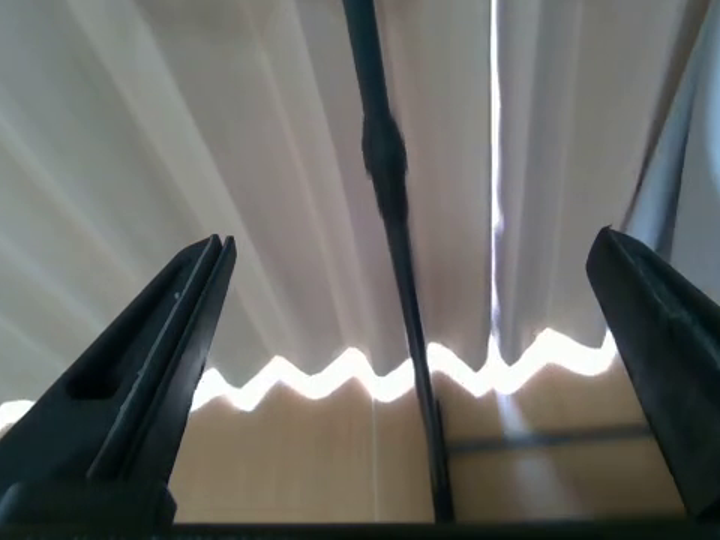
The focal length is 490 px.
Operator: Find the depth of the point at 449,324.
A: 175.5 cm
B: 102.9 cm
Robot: B
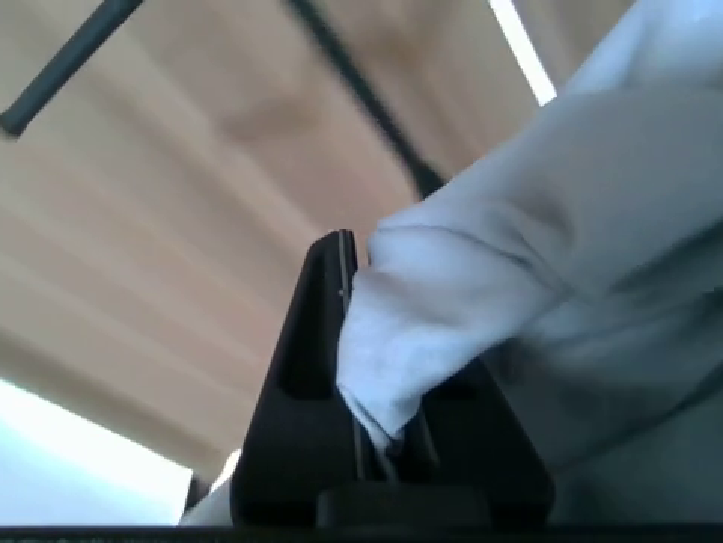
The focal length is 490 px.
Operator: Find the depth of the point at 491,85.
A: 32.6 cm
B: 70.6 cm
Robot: B
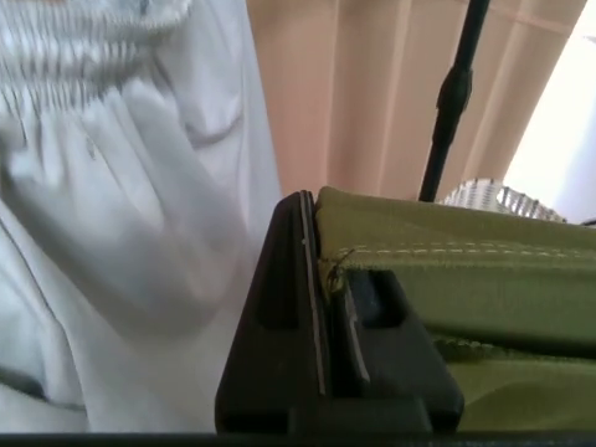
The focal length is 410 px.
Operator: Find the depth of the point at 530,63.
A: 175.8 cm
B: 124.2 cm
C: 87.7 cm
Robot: C
